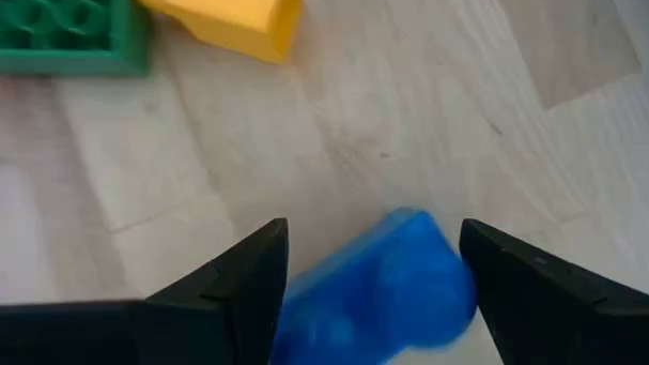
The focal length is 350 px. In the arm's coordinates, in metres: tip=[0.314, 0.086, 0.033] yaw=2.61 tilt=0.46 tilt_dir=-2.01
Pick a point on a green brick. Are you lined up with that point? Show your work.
Green brick: at (75, 21)
Where the gripper would land: (379, 234)
Error right in the picture ~ -0.107 m
Error up in the picture ~ 0.073 m
Picture right, in the arm's axes = (cos(yaw), sin(yaw)) = (cos(2.61), sin(2.61)) = (-0.862, 0.507)
Picture up, in the arm's axes = (-sin(yaw), cos(yaw)) = (-0.507, -0.862)
Move = error right * picture right + error up * picture up = -0.107 * (-0.862, 0.507) + 0.073 * (-0.507, -0.862) = (0.055, -0.117) m
Goal = tip + move = (0.314, 0.086) + (0.055, -0.117) = (0.369, -0.031) m
Length of the move = sqrt(0.055**2 + (-0.117)**2) = 0.129 m
Lined up (within 0.02 m)? 0.129 >= 0.02, so no
